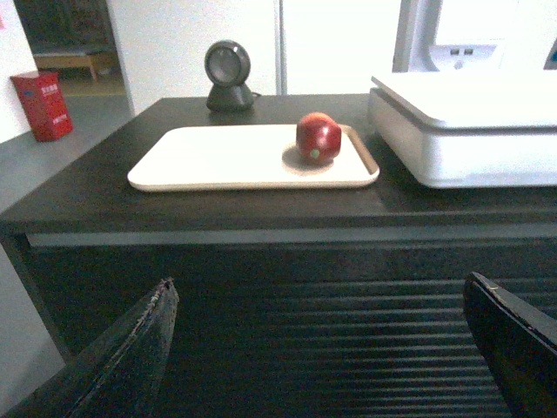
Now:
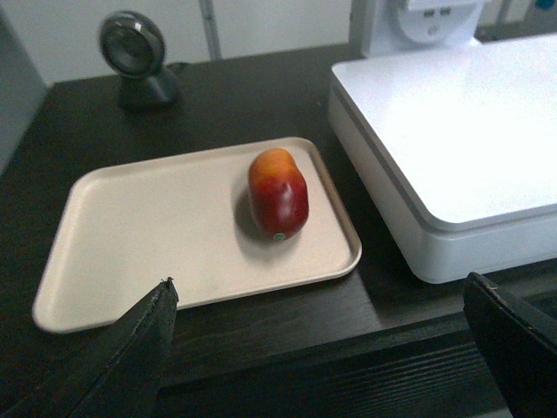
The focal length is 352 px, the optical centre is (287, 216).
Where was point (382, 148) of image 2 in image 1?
[400, 98]
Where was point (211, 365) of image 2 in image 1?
[247, 218]
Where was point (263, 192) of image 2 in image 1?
[307, 125]
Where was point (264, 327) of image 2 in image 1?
[292, 205]
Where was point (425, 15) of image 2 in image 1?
[451, 53]
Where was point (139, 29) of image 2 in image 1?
[236, 50]
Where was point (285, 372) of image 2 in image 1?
[303, 247]
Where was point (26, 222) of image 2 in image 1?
[128, 150]
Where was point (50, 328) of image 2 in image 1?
[136, 186]
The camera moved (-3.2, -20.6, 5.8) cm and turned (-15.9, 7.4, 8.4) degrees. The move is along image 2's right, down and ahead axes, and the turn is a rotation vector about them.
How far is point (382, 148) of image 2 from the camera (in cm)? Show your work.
Same point in image 1: (400, 98)
Lens distortion: small
Corrected for the turn = (400, 98) rotated by (15.9, -7.4, -8.4) degrees = (337, -34)
Parallax in y = -34 - 148 = -182 px
Pixels from centre = -34 - 216 = -250 px
Depth = (focal length * move down - pixels from centre * move ahead) / parallax = (352 * (-20.6) - (-250) * 5.8) / (-182) = (-7251.2 - (-1450)) / (-182) = -5801.2 / (-182) = 31.9 cm
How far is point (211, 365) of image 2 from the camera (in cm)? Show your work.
Same point in image 1: (247, 218)
Lens distortion: small
Corrected for the turn = (247, 218) rotated by (15.9, -7.4, -8.4) degrees = (191, 127)
Parallax in y = 127 - 365 = -238 px
Pixels from centre = 127 - 216 = -89 px
Depth = (focal length * move down - pixels from centre * move ahead) / parallax = (352 * (-20.6) - (-89) * 5.8) / (-238) = (-7251.2 - (-516.2)) / (-238) = -6735 / (-238) = 28.3 cm
